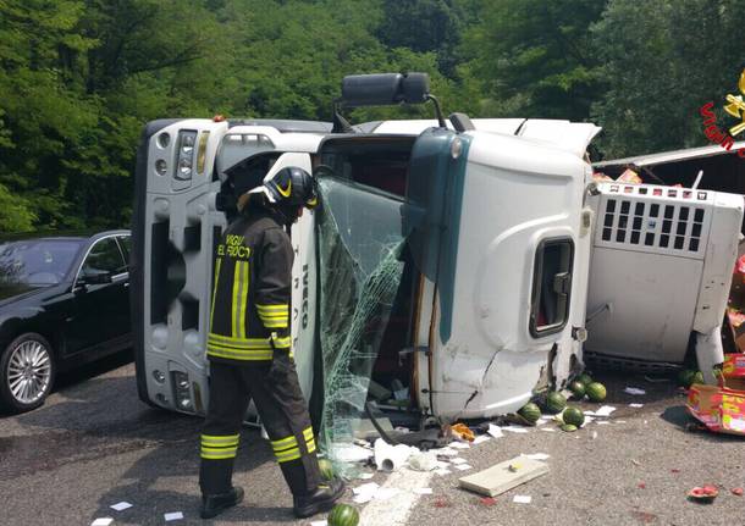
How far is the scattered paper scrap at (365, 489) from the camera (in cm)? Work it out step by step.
Edges: (352, 494), (379, 487)
True span: about 15.9 cm
Span in pixels = sqrt((379 - 352)^2 + (494 - 487)^2) = 28 px
Focal length: about 760 px
Depth = focal length * true span / span in pixels = 760 * 15.9 / 28 = 431.6 cm
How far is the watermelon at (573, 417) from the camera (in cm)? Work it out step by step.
Edges: (561, 417), (585, 417)
True span: about 16.1 cm
Span in pixels = 585 - 561 = 24 px
Depth = focal length * true span / span in pixels = 760 * 16.1 / 24 = 509.8 cm
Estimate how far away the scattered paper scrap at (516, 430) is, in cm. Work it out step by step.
Edges: (501, 428), (528, 431)
True span: about 18.6 cm
Span in pixels = sqrt((528 - 501)^2 + (431 - 428)^2) = 27 px
Depth = focal length * true span / span in pixels = 760 * 18.6 / 27 = 523.6 cm
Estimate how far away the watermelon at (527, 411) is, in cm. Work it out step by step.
Edges: (521, 407), (536, 423)
True span: about 15.5 cm
Span in pixels = sqrt((536 - 521)^2 + (423 - 407)^2) = 22 px
Depth = focal length * true span / span in pixels = 760 * 15.5 / 22 = 535.5 cm
